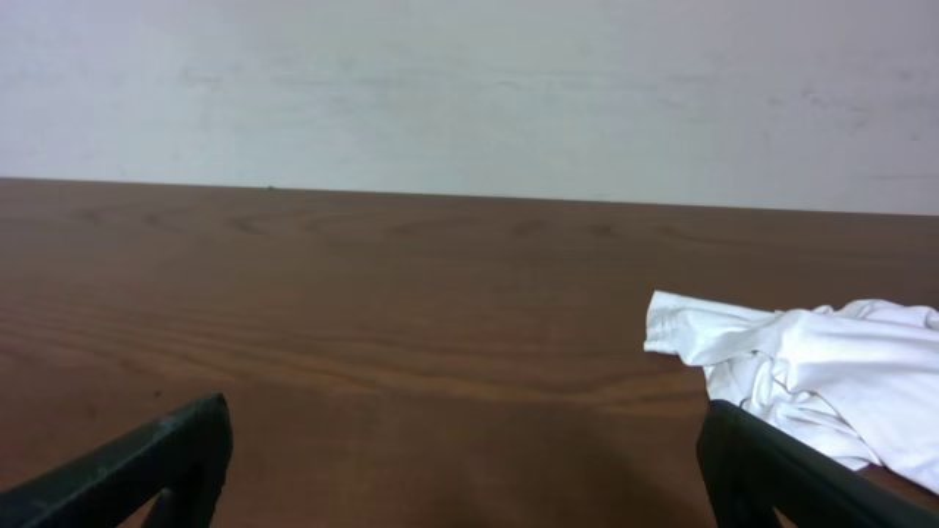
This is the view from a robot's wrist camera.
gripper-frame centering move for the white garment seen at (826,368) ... 24 centimetres right, then 12 centimetres down
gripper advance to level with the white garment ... 18 centimetres
